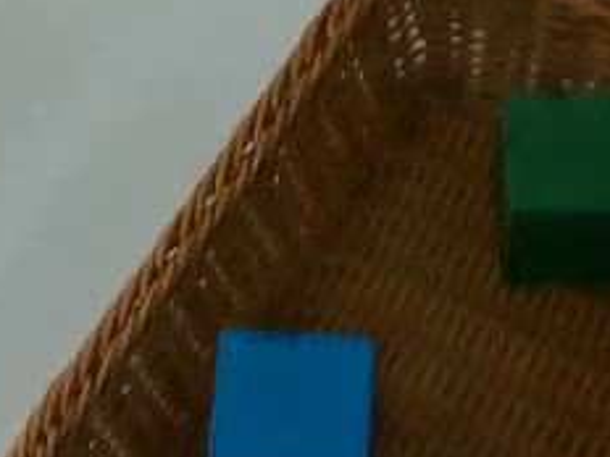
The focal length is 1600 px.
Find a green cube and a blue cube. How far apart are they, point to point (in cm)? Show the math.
Green cube: at (579, 164), depth ≈ 53.7 cm
Blue cube: at (293, 392), depth ≈ 50.3 cm
Difference in the image plane ≈ 12.4 cm
Depth difference = 53.7 - 50.3 = 3.4 cm
Total distance = √(difference in the image plane² + depth difference²) = √(12.4² + 3.4²) = 12.9 cm
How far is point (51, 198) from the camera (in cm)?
62.5
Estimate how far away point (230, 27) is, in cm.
66.0
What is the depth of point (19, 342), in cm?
59.4
